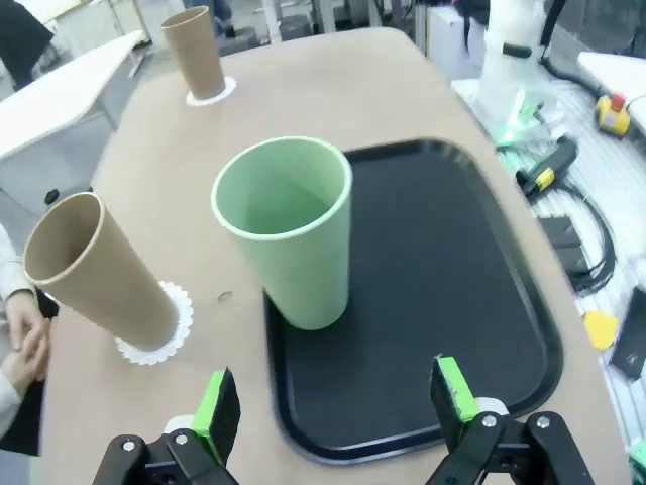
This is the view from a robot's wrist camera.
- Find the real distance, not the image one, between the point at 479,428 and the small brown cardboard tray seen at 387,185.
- There isn't a small brown cardboard tray in this view.
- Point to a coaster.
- 178,342
